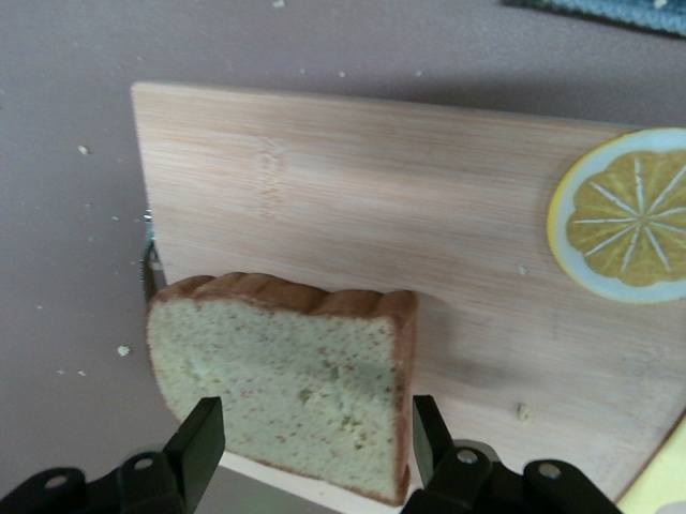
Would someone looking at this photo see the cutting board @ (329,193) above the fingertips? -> yes
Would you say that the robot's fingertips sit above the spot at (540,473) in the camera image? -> yes
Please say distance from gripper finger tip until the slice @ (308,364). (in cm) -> 2.9
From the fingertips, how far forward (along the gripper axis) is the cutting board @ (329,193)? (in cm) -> 1.8
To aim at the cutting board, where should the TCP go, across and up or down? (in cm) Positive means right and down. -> 0.4, -8.5
